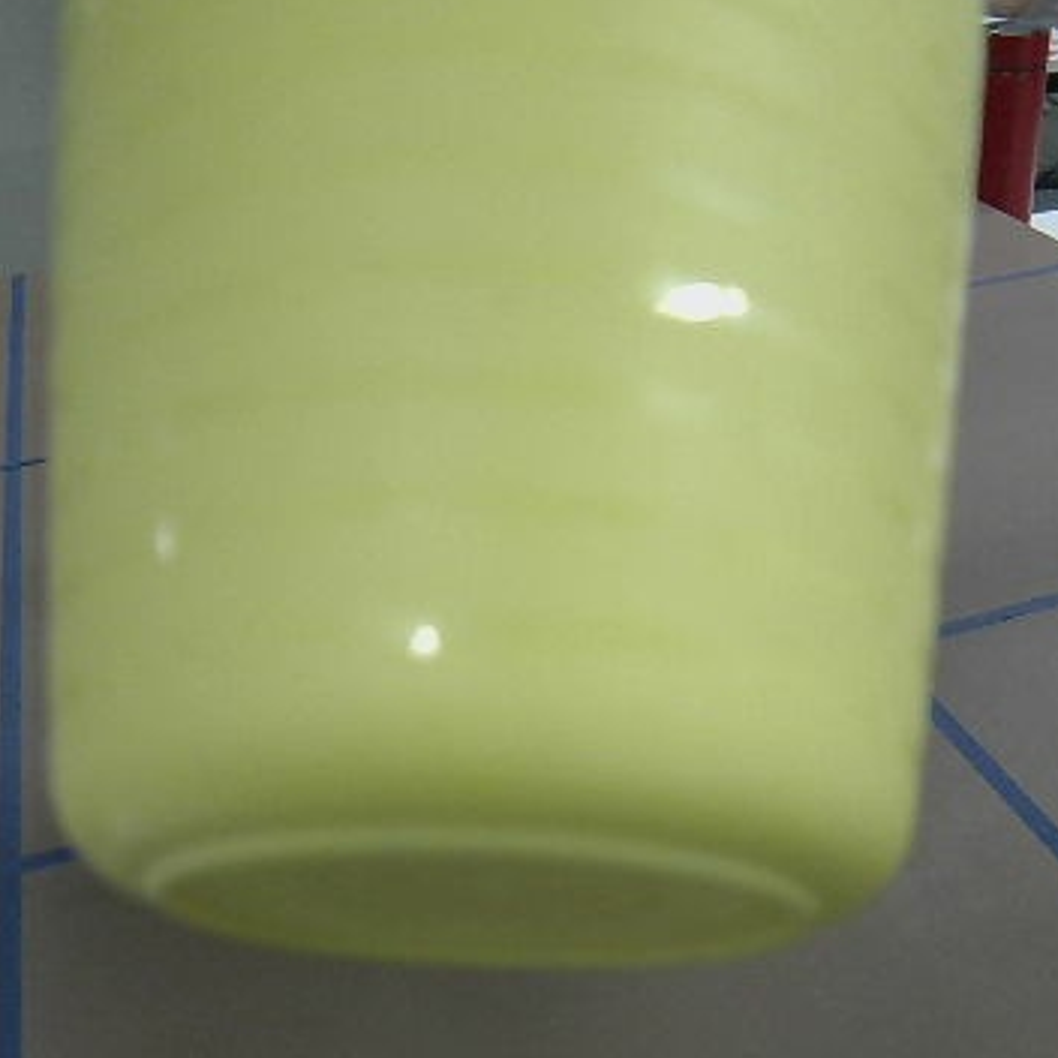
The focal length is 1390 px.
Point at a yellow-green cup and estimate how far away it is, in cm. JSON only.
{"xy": [506, 314], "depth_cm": 9.8}
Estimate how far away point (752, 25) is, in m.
0.107
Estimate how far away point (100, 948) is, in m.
0.533
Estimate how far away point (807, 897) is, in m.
0.113
